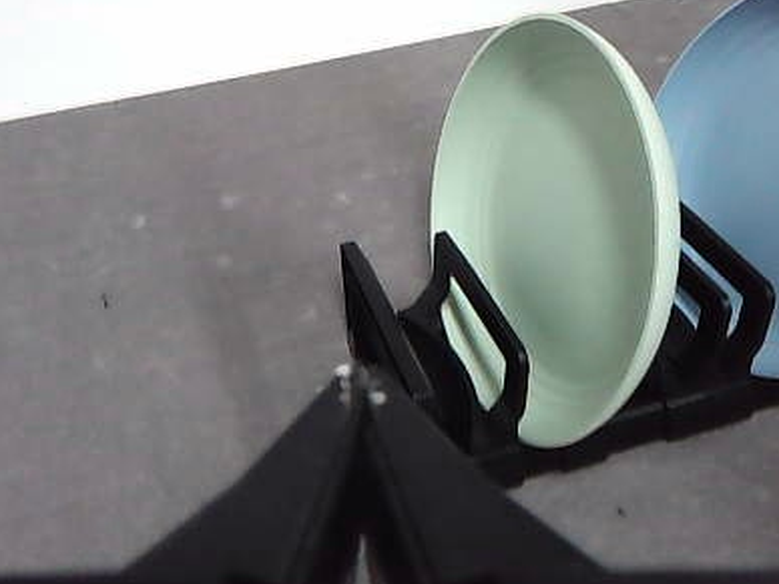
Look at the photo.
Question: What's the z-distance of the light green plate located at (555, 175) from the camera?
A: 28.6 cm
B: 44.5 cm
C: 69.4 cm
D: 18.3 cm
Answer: B

